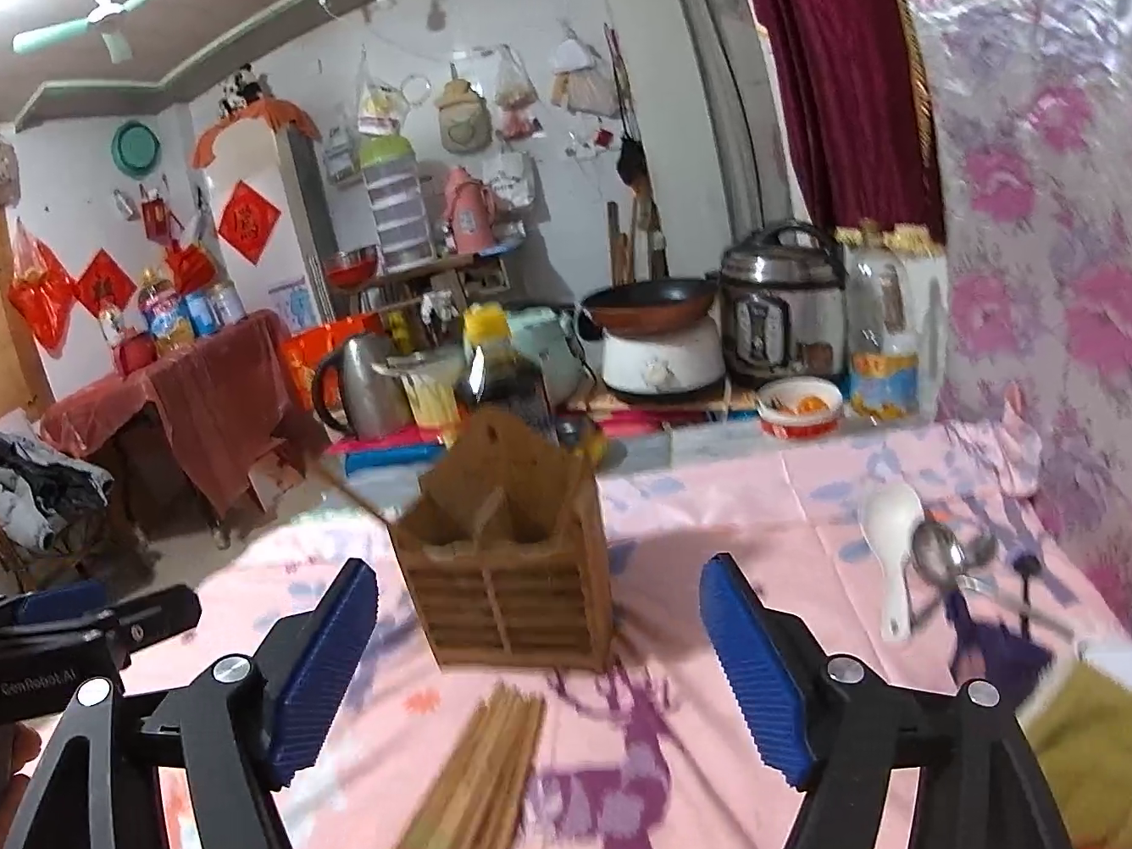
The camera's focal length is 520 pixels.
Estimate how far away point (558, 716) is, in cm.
32.6
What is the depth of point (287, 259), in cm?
221.2
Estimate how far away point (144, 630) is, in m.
0.132
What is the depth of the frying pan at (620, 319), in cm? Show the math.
Real size ≈ 22.1 cm
Edges: (588, 315), (715, 300)
Size in the image = √((715 - 588)² + (315 - 300)²) = 128 px
Depth = focal length × real size / size in the image = 520 × 22.1 / 128 = 89.8 cm
